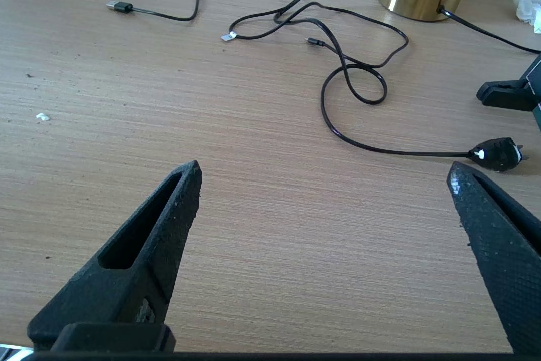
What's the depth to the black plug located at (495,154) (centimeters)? 29.1 cm
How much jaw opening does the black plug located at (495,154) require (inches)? 1.2 in
